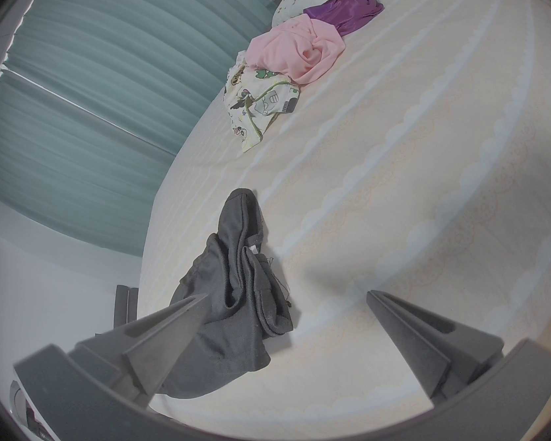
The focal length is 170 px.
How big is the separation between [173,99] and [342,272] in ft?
5.483

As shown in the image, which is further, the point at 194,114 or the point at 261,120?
the point at 194,114

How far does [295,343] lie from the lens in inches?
5.19

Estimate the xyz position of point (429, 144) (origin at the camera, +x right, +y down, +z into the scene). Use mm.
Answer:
(124, -60, 99)

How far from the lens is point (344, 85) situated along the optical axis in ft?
0.597

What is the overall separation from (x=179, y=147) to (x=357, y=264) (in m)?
1.747

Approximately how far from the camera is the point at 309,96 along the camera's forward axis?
0.227 metres

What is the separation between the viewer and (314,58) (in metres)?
0.211

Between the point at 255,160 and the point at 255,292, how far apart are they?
20.2cm

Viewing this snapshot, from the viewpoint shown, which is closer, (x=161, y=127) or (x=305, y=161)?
(x=305, y=161)

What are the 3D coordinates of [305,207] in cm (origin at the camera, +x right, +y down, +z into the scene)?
(3.0, -1.3, 17.2)

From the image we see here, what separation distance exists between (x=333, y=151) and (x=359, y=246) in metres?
0.103

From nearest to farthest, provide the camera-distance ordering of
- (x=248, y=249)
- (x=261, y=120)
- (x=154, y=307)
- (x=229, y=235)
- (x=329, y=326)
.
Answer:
(x=329, y=326)
(x=248, y=249)
(x=229, y=235)
(x=261, y=120)
(x=154, y=307)

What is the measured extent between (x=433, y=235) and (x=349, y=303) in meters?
0.077

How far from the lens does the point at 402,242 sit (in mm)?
101

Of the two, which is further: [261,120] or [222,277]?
[261,120]

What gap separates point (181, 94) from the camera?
3.596 feet

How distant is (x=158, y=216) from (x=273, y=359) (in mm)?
930

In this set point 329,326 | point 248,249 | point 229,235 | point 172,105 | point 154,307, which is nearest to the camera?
point 329,326

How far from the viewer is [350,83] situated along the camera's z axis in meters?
0.175

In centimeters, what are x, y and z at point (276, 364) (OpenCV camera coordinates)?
(-0.1, 13.7, 13.6)

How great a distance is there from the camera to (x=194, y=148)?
674mm

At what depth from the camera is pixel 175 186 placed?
694 mm
